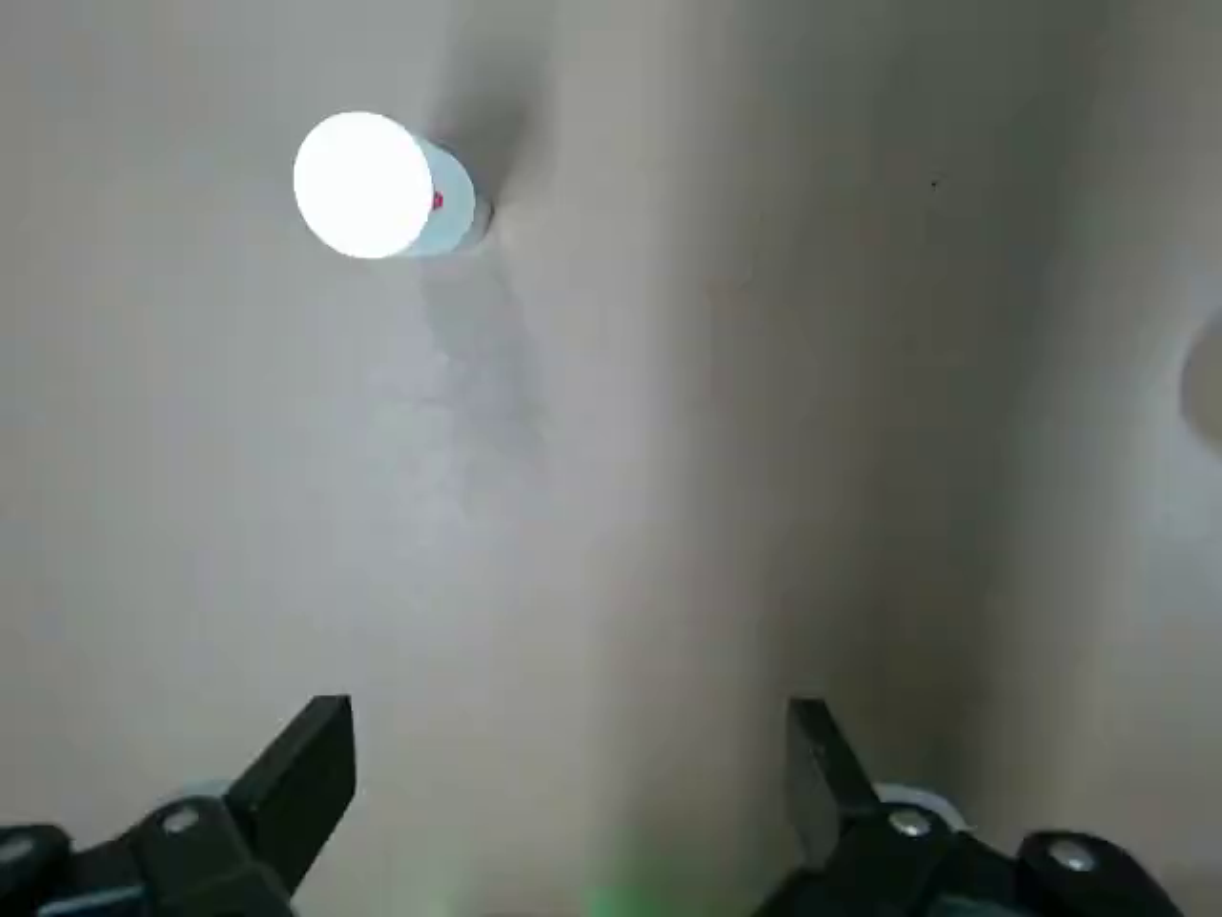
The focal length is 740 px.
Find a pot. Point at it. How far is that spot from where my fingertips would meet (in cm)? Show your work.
Where the fingertips would meet: pixel (575, 709), depth ≈ 15.6 cm
Pot: pixel (373, 188), depth ≈ 31.3 cm
Forward = object depth - fingertip depth = 31.3 - 15.6 = 15.7 cm
Right of the fingertips ≈ -9.4 cm
Down from the fingertips ≈ -17.0 cm
Total distance = sqrt(forward^2 + right^2 + down^2) = sqrt(15.7^2 + (-9.4)^2 + (-17.0)^2) = 25.0 cm
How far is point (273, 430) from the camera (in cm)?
52.3
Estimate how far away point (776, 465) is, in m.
0.54
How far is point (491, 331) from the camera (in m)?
0.51
